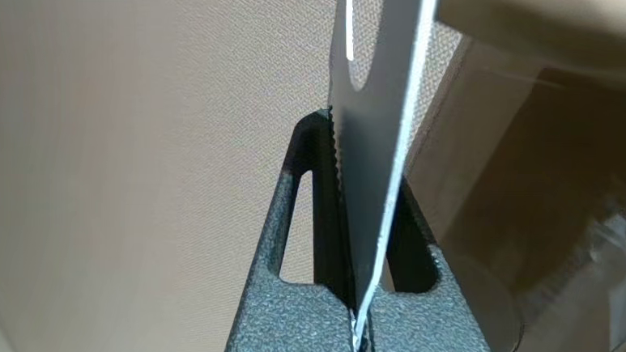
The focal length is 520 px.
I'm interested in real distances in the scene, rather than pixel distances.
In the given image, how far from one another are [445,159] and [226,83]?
0.372ft

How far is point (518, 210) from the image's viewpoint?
0.464 ft

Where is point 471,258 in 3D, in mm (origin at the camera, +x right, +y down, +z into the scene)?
(46, 24, 156)

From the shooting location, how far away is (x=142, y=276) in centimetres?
37.6

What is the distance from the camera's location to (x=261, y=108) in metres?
0.22

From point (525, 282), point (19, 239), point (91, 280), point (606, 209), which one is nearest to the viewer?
point (606, 209)

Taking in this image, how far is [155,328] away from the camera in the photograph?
0.39 metres

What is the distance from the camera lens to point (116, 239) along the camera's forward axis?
39.2cm

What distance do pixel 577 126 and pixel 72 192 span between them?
0.41m

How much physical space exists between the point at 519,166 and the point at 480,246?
2.8cm

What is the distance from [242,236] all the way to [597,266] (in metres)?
0.17

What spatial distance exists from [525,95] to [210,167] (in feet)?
0.55

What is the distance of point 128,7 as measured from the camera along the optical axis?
0.27 metres

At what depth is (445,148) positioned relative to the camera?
15.3 centimetres

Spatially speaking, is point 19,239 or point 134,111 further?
point 19,239

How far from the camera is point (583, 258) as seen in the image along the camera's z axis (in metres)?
0.13

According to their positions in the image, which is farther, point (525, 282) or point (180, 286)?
point (180, 286)

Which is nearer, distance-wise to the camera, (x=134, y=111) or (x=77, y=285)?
(x=134, y=111)

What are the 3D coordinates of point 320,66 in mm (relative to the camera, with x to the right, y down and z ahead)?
(2, -39, 187)

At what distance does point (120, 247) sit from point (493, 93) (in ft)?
1.07

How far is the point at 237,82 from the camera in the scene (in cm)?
22.4

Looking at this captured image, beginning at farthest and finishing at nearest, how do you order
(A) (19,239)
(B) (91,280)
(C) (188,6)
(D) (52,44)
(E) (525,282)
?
(A) (19,239) → (B) (91,280) → (D) (52,44) → (C) (188,6) → (E) (525,282)

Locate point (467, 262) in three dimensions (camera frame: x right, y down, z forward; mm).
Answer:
(45, 25, 157)
